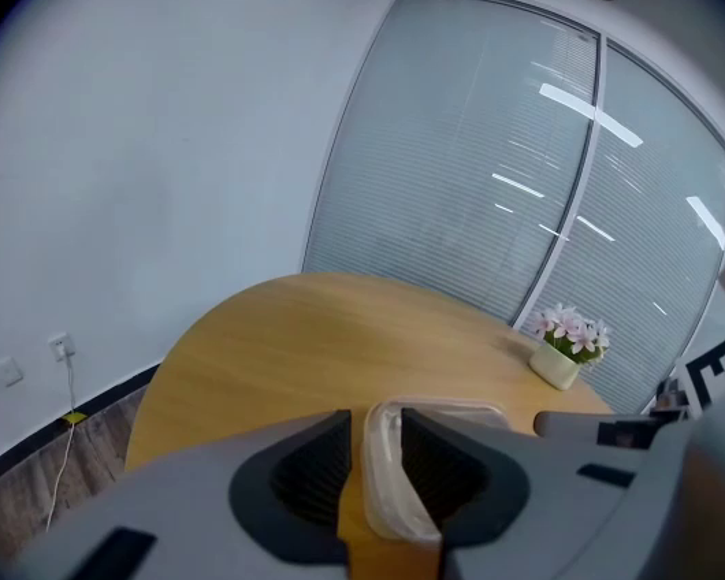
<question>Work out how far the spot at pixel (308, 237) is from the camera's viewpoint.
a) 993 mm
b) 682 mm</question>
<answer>a</answer>
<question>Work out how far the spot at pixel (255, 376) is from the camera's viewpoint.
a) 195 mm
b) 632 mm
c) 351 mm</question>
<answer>a</answer>
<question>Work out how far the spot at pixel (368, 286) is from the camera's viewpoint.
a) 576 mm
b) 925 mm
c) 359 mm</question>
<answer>a</answer>
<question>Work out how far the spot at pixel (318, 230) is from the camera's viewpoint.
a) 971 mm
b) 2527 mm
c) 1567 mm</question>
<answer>a</answer>
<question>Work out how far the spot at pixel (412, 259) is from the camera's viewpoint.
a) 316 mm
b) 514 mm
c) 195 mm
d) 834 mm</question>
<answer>d</answer>
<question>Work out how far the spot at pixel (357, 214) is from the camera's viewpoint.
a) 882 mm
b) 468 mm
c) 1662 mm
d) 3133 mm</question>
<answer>a</answer>
